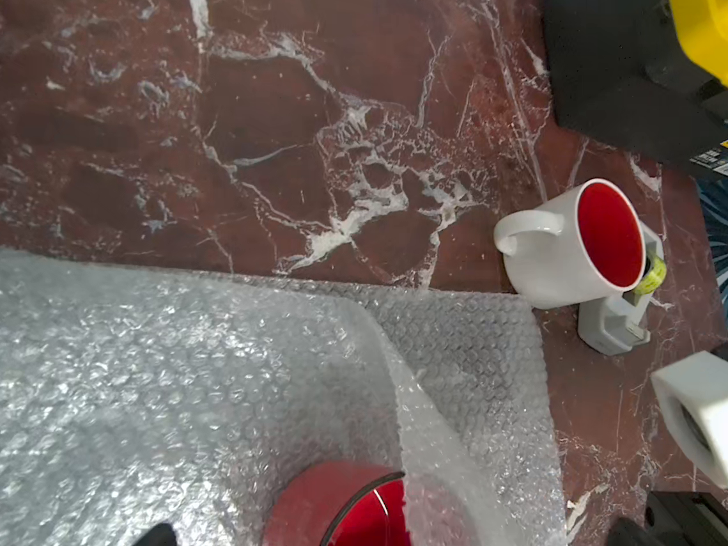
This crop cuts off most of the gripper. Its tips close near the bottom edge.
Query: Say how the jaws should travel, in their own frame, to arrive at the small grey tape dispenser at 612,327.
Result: 202mm to the right; 115mm down; 273mm forward
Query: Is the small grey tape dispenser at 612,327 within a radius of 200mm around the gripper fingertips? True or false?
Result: false
